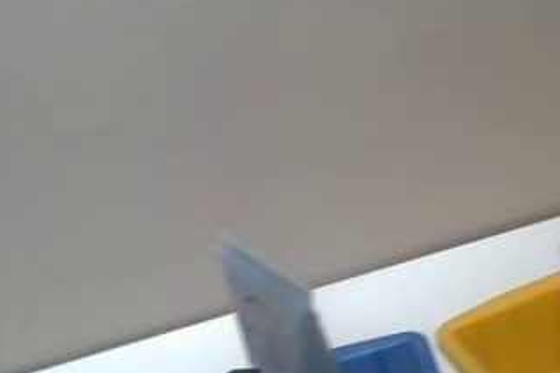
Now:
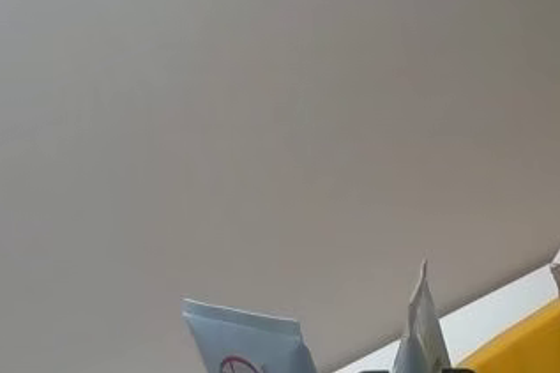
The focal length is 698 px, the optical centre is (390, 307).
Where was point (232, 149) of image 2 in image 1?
[289, 55]
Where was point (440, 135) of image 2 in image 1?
[497, 69]
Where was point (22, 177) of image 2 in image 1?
[86, 56]
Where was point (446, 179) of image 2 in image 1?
[494, 113]
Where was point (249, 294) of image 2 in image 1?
[285, 196]
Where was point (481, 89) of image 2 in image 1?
[548, 27]
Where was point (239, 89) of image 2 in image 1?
out of view
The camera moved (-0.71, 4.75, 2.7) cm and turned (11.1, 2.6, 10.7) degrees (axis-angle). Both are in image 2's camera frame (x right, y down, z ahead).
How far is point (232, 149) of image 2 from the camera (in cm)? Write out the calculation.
Match in image 1: (289, 55)
Lens distortion: small
Corrected for the turn = (289, 55) rotated by (-11.1, -2.6, -10.7) degrees = (231, 222)
Parallax in y = 222 - 149 = 73 px
Pixels from centre = 222 - 307 = -85 px
Depth = (focal length * move down - pixels from centre * move ahead) / parallax = (698 * 4.75 - (-85) * 2.7) / 73 = (3315.5 - (-229.5)) / 73 = 3545 / 73 = 48.6 cm
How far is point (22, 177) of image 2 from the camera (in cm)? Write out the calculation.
Match in image 1: (86, 56)
Lens distortion: small
Corrected for the turn = (86, 56) rotated by (-11.1, -2.6, -10.7) degrees = (33, 257)
Parallax in y = 257 - 177 = 80 px
Pixels from centre = 257 - 307 = -50 px
Depth = (focal length * move down - pixels from centre * move ahead) / parallax = (698 * 4.75 - (-50) * 2.7) / 80 = (3315.5 - (-135)) / 80 = 3450.5 / 80 = 43.1 cm
